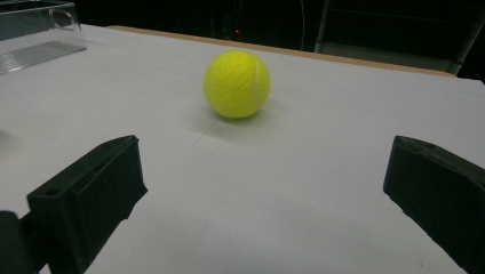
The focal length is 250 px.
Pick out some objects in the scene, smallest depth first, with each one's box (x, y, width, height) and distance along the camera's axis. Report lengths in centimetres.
yellow tennis ball: [202, 50, 68, 69], 22.0 cm
clear plastic container: [0, 0, 86, 74], 34.9 cm

